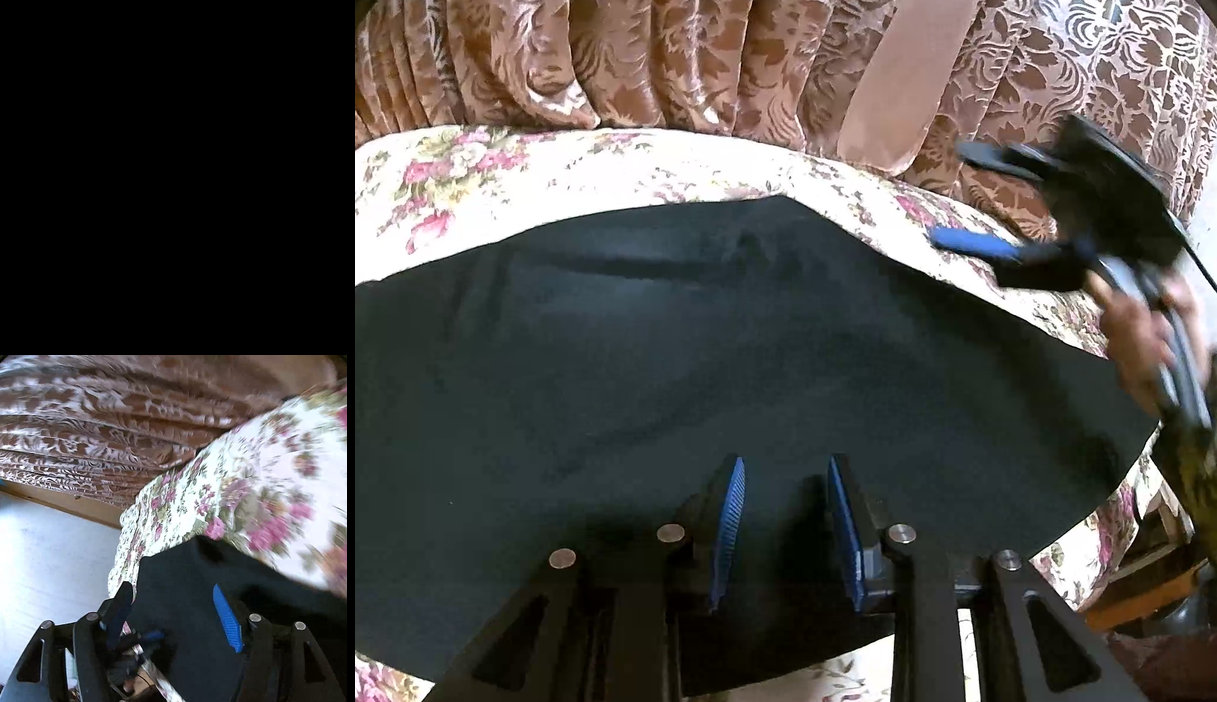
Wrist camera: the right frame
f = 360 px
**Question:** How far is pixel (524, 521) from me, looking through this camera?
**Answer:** 96 mm

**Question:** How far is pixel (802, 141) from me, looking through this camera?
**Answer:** 446 mm

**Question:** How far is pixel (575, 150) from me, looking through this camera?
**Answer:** 278 mm

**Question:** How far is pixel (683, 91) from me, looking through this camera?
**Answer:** 359 mm

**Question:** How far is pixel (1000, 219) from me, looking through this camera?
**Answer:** 621 mm

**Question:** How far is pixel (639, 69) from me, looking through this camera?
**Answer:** 306 mm

